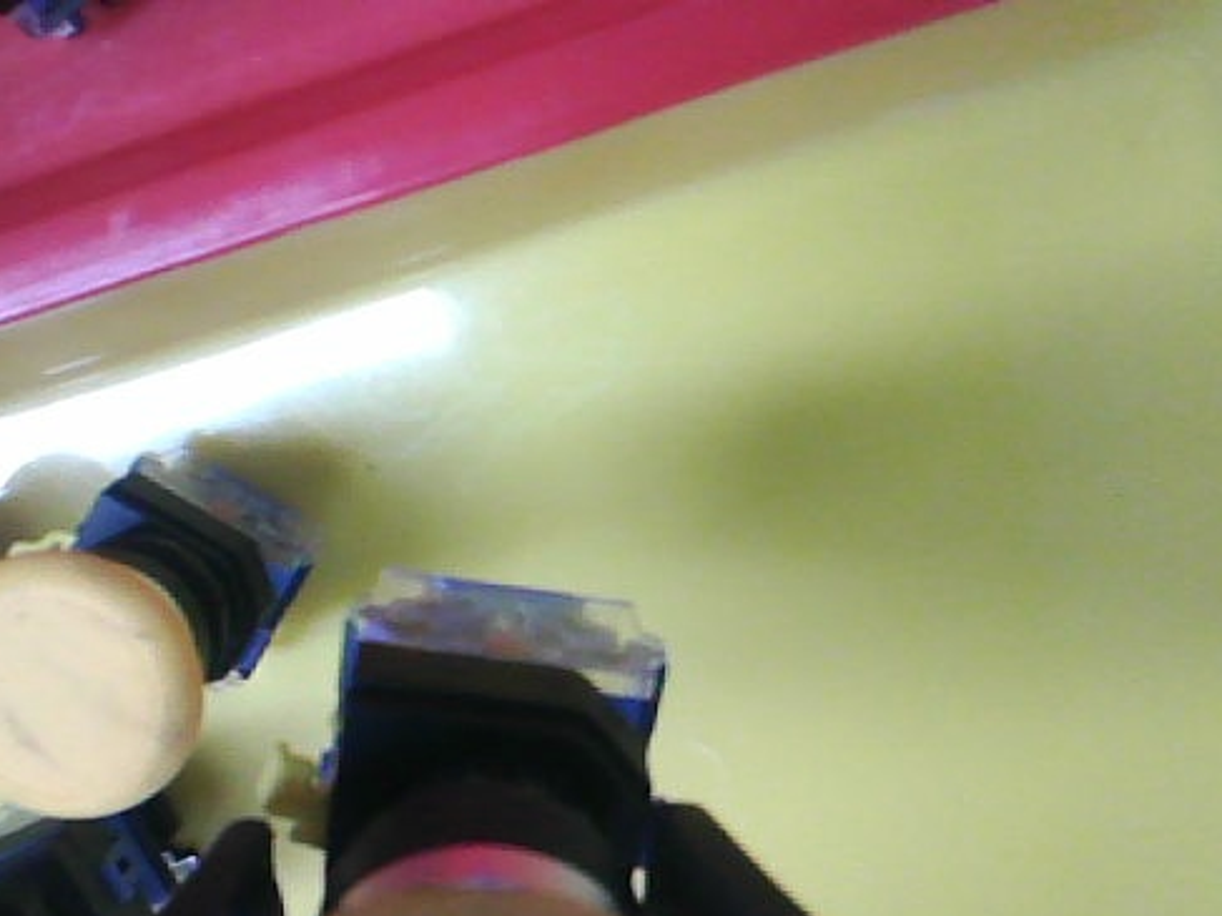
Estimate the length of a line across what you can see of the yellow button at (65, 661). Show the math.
Physical size ≈ 3.7 cm
Endpoints: (65, 553), (65, 816)
Apparent size = 816 − 553 = 263 px
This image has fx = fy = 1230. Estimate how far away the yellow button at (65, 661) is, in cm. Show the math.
Distance = focal length × physical size ÷ apparent size = 1230 × 3.7 ÷ 263 = 17.3 cm
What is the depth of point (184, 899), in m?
0.097
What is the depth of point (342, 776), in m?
0.118
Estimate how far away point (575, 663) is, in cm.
12.8
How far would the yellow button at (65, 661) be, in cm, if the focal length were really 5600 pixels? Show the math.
Distance = focal length × physical size ÷ apparent size = 5600 × 3.7 ÷ 263 = 78.8 cm
